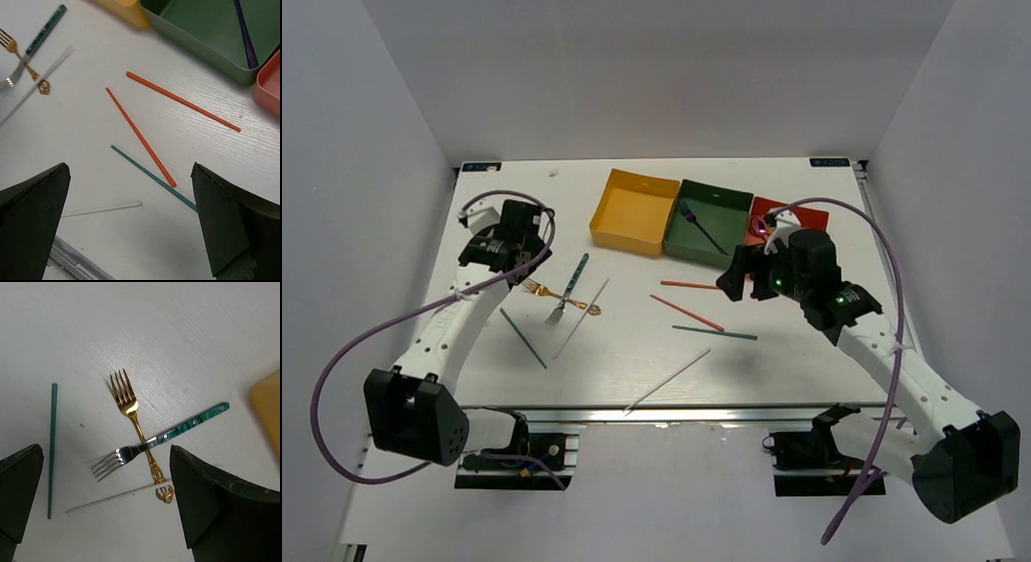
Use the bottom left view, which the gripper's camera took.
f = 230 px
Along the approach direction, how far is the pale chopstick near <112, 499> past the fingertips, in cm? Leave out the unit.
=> 4.2
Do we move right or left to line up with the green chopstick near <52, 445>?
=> left
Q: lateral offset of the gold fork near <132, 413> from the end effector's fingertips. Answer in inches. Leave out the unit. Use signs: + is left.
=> -1.2
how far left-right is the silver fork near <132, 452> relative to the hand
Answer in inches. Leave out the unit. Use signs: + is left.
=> -1.2
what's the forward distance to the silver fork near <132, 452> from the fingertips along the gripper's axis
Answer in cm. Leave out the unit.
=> 9.0
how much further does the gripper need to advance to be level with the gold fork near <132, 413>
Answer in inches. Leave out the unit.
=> 5.1
